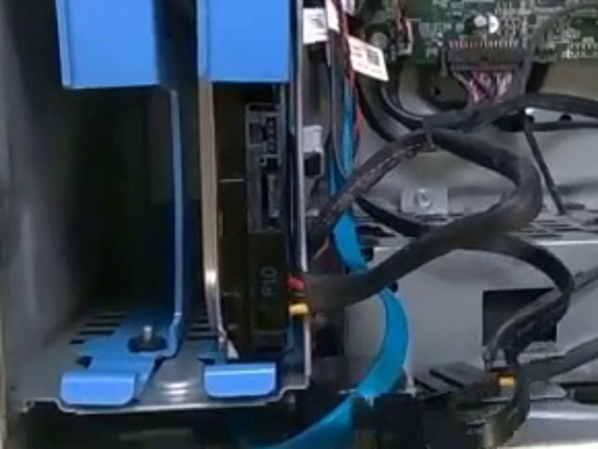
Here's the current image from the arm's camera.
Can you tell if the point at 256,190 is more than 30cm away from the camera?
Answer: Nope.
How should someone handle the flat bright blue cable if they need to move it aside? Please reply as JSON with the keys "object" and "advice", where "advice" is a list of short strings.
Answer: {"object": "flat bright blue cable", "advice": ["Turn the power off first", "Move it gently without sharply bending or creasing it", "If unplugging it, hold the connector rather than pulling on the cable"]}
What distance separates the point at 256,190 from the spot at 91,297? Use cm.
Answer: 10.3cm.
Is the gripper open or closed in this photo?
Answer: No gripper can be clearly seen in this photo, so I can't tell whether it is open or closed.
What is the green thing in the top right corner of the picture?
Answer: It is a green circuit board with a connector and wires plugged into it.
